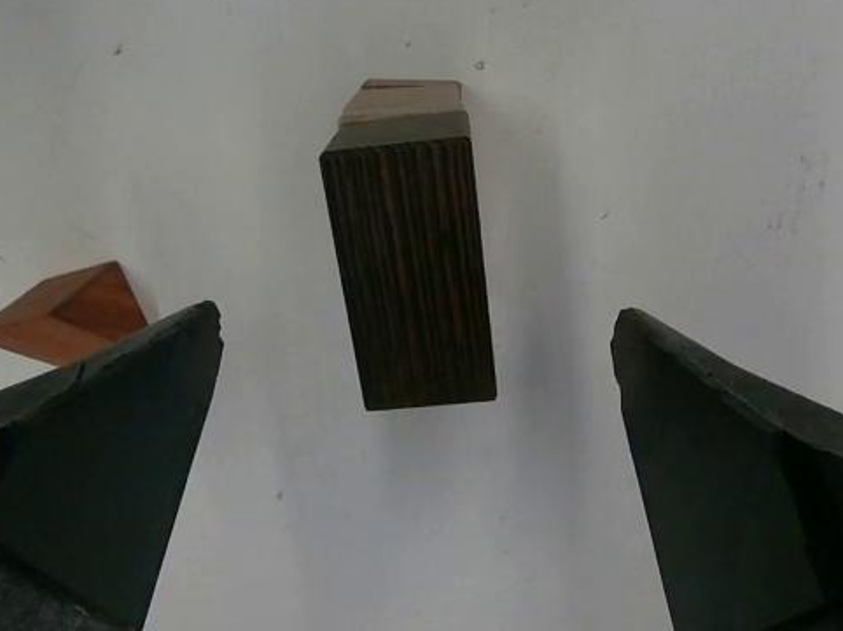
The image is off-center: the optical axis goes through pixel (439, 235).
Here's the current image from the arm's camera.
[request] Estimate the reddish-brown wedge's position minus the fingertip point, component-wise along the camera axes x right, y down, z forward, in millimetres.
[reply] [-108, 5, 55]
